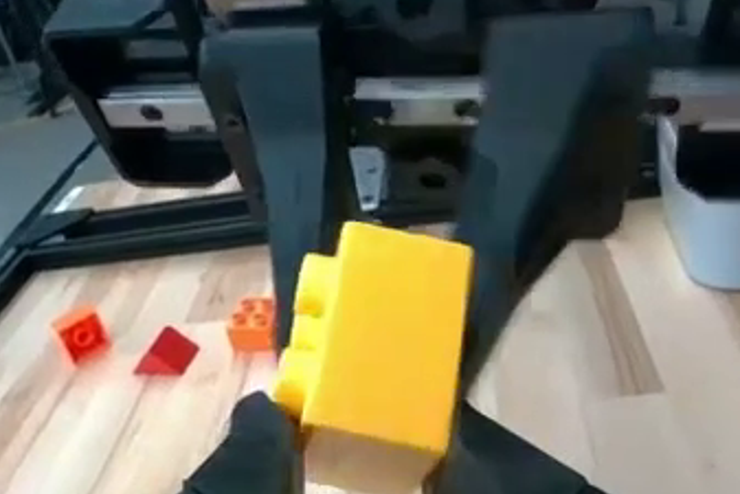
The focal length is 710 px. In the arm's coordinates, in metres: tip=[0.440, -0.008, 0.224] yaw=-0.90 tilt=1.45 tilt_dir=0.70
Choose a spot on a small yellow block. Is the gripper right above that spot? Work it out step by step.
Small yellow block: at (370, 356)
Spot straight below the gripper: (357, 431)
Error right in the image ≈ 0.004 m
Error up in the image ≈ -0.007 m (measured parallel to the ground, though from here the point appears above the landing spot)
Image right, in the arm's axes = (cos(yaw), sin(yaw)) = (cos(-0.90), sin(-0.90)) = (0.622, -0.783)
Image up, in the arm's axes = (-sin(yaw), cos(yaw)) = (0.783, 0.622)
Move = error right · image right + error up · image up = 0.004 · (0.622, -0.783) + (-0.007) · (0.783, 0.622) = (-0.003, -0.007) m
Target = tip + move = (0.440, -0.008) + (-0.003, -0.007) = (0.437, -0.015) m
Length of the move = √((-0.003)² + (-0.007)²) = 0.008 m
Lined up (within 0.02 m)? 0.008 < 0.02, so yes
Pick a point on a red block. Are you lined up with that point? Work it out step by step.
Red block: at (170, 354)
Spot straight below the gripper: (357, 431)
Error right in the image ≈ -0.132 m
Error up in the image ≈ 0.333 m
Image right, in the arm's axes = (cos(yaw), sin(yaw)) = (cos(-0.90), sin(-0.90)) = (0.622, -0.783)
Image up, in the arm's axes = (-sin(yaw), cos(yaw)) = (0.783, 0.622)
Move = error right · image right + error up · image up = -0.132 · (0.622, -0.783) + 0.333 · (0.783, 0.622) = (0.179, 0.310) m
Target = tip + move = (0.440, -0.008) + (0.179, 0.310) = (0.619, 0.302) m
Length of the move = √(0.179² + 0.310²) = 0.358 m
Lined up (within 0.02 m)? 0.358 ≥ 0.02, so no
